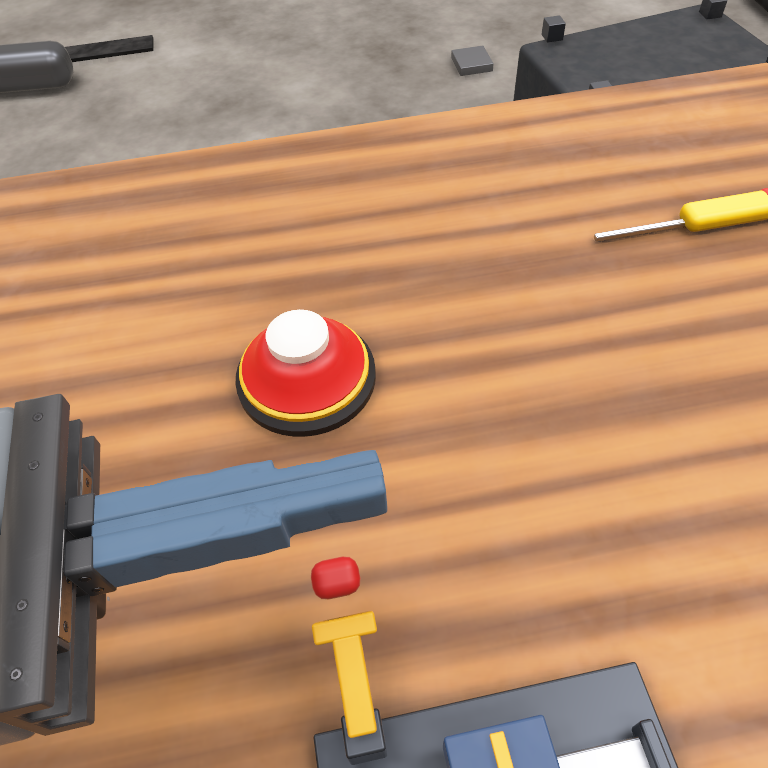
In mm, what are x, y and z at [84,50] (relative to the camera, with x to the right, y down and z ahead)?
(-1144, -1274, 2602)

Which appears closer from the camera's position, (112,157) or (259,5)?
(112,157)

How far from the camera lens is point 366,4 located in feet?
9.058

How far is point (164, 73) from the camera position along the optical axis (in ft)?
8.228

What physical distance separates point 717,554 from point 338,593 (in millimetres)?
267

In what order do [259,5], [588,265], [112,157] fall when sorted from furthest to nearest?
[259,5] > [112,157] > [588,265]

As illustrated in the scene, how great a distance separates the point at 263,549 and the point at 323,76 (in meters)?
2.471

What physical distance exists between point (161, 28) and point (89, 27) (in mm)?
301

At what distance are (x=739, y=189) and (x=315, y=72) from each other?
210.0cm

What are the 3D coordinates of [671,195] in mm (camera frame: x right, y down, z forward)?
(291, -191, 689)

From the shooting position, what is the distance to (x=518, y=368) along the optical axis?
567 millimetres

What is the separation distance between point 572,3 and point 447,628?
2889mm

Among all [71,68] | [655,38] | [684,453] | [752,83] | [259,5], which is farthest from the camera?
[259,5]

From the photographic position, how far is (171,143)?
2.246 m

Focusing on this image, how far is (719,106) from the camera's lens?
0.776m

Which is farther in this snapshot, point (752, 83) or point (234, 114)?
point (234, 114)

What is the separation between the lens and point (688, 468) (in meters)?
0.506

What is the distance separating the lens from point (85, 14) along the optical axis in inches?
110.50

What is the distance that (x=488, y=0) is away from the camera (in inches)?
107.86

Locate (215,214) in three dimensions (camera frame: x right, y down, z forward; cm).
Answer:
(-17.3, -17.4, 69.9)

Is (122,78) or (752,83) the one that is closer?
(752,83)

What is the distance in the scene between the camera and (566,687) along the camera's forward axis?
0.408 m

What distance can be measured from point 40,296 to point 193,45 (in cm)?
236.3
